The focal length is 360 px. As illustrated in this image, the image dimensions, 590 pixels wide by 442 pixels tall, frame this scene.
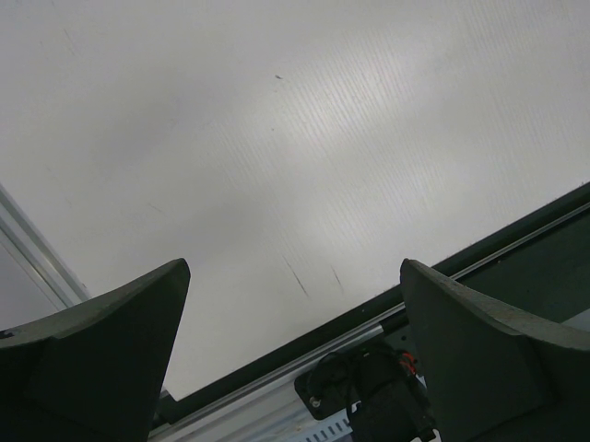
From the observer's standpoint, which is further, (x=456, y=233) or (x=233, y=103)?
(x=456, y=233)

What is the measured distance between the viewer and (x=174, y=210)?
1.244 feet

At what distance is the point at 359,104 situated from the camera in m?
0.369

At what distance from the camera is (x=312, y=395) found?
0.451m

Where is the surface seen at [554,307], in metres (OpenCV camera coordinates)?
(0.336, 0.105, 0.469)

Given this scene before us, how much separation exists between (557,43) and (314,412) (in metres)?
0.502

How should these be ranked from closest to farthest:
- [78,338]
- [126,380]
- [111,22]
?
[78,338] < [126,380] < [111,22]

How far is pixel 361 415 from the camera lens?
35.2cm

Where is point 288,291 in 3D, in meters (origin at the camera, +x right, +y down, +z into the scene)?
(-0.012, 0.075, 0.419)

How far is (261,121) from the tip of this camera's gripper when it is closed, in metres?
0.250

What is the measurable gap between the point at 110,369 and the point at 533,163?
462mm

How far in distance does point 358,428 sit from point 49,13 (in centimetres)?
47.4

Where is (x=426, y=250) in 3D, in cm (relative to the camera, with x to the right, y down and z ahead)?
(15.1, 2.8, 42.5)

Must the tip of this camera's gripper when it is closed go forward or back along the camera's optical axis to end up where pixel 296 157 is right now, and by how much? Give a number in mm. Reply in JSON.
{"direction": "forward", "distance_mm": 228}

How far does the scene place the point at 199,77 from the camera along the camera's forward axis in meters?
0.346

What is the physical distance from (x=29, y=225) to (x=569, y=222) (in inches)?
24.12

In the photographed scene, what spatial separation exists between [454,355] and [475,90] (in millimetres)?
361

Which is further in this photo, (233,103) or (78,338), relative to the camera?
(233,103)

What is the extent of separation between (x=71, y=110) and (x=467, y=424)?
396mm

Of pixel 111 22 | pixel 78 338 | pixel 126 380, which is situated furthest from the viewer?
pixel 111 22

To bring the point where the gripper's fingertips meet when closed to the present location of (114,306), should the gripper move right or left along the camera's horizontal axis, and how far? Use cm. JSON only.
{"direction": "left", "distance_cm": 4.7}

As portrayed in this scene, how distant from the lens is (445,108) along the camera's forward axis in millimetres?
380

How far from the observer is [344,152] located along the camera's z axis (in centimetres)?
38.2

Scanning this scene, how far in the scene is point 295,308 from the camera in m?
0.426

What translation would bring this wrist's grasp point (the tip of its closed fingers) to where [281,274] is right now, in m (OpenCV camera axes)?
(-0.017, 0.038, 0.263)

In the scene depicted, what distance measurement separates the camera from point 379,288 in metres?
0.432

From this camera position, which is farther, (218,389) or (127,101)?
(218,389)
